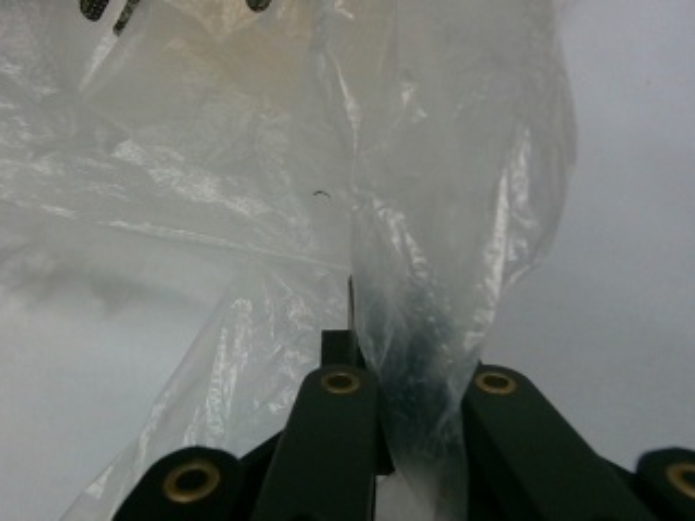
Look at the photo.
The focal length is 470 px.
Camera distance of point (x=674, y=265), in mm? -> 139 mm
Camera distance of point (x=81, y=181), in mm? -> 161 mm
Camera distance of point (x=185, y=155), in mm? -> 157 mm
